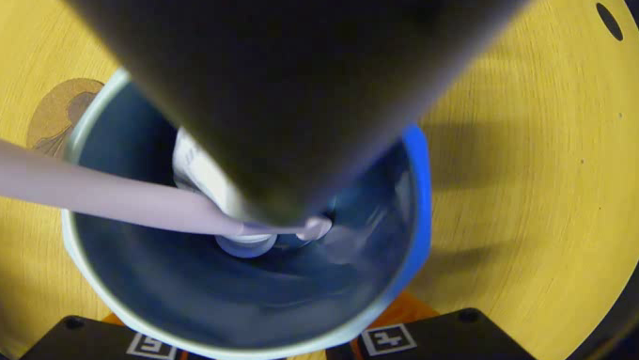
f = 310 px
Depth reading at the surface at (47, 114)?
13.6 cm
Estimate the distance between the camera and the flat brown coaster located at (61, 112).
13.7 cm
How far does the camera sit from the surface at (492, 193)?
16.1 cm
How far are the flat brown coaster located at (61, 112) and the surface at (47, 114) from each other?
1.6 cm
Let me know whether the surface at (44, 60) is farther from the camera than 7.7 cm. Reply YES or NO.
YES
